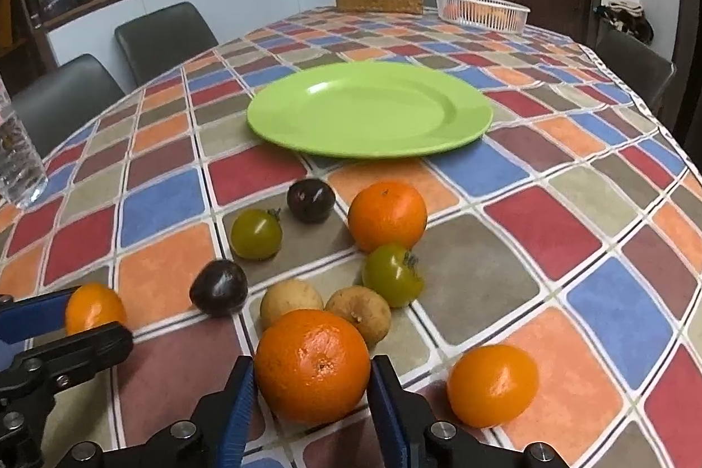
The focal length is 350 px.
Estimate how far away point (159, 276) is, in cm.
18.9
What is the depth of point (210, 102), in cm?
36.8
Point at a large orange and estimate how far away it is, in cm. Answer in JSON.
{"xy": [389, 212], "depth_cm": 15.7}
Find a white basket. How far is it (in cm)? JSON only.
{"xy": [473, 10], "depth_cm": 59.3}
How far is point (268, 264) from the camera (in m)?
0.185
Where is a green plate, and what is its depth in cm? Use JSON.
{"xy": [345, 109], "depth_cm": 29.1}
